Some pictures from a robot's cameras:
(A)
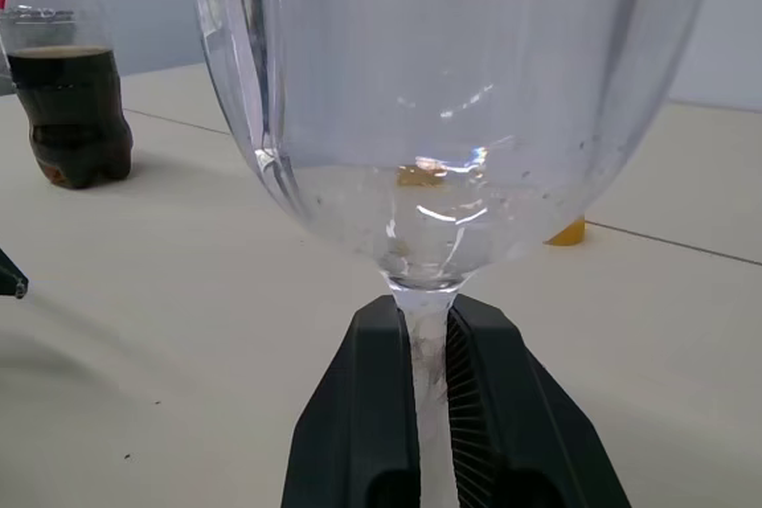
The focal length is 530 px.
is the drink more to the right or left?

left

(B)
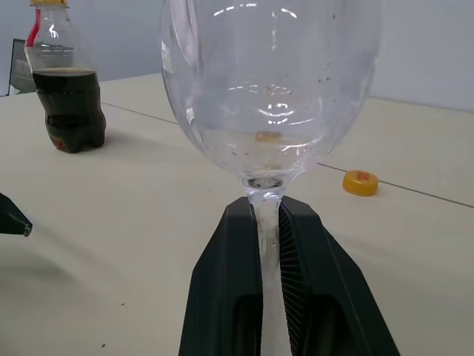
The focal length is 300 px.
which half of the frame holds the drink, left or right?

left

